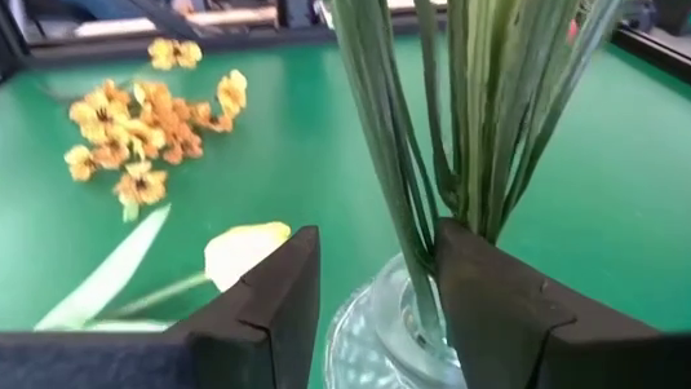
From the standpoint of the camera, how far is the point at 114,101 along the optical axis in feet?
0.943

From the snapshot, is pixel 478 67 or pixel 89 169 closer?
pixel 478 67

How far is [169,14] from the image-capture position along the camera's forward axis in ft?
1.638

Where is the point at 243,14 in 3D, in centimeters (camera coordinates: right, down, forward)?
(-14.5, -25.5, 57.7)

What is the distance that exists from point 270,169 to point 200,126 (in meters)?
0.100

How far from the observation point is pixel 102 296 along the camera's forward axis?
0.671ft

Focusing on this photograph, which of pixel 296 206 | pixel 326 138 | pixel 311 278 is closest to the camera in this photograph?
pixel 311 278

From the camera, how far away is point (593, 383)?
5.2 centimetres

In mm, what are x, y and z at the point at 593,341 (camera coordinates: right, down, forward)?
(31, 19, 54)

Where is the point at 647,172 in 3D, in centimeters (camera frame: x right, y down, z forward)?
(21.4, -1.6, 30.0)

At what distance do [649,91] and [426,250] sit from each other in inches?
15.94

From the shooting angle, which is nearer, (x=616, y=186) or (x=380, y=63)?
(x=380, y=63)

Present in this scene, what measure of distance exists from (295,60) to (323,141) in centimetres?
19.3

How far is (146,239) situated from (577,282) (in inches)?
8.98

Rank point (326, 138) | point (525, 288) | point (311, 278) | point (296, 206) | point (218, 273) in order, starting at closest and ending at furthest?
point (525, 288) → point (311, 278) → point (218, 273) → point (296, 206) → point (326, 138)

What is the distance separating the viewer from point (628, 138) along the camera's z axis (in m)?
0.335

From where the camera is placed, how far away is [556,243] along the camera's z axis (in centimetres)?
25.0

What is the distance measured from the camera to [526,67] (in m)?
0.088

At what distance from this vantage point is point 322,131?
1.192 feet

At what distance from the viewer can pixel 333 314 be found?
217 mm

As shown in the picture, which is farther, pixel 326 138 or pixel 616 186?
pixel 326 138

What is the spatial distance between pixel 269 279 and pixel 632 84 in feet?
1.513

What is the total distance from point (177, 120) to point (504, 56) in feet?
0.985
